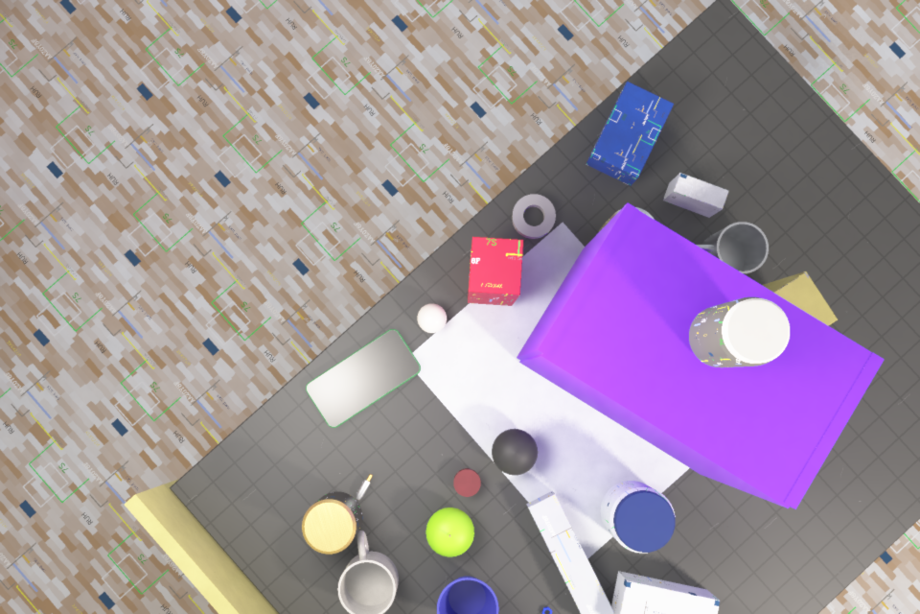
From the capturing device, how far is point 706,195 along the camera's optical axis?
1523mm

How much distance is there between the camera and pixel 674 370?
3.825ft

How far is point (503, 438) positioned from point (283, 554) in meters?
0.367

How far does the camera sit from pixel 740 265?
159.4cm

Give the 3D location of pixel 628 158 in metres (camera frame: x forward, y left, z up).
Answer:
(1.539, -0.241, 0.212)

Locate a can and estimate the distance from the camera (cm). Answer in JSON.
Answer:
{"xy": [332, 522], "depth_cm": 146.2}

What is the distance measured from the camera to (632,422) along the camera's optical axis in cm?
134.9

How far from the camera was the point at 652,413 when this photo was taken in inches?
45.78

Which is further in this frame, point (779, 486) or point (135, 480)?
point (135, 480)

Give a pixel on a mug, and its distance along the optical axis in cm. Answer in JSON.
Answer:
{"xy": [368, 581], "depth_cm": 156.1}

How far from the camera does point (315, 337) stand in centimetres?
251.4

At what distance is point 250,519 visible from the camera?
1.570 m

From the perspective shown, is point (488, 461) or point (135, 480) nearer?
point (488, 461)

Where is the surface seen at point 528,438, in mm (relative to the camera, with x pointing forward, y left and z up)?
(1526, -97, -187)

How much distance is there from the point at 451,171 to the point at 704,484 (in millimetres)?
1190

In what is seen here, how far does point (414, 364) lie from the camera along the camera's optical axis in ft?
5.176

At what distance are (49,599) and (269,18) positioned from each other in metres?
1.450

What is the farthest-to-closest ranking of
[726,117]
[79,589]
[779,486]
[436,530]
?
[79,589] > [726,117] > [436,530] > [779,486]

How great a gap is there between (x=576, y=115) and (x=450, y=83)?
1.011ft
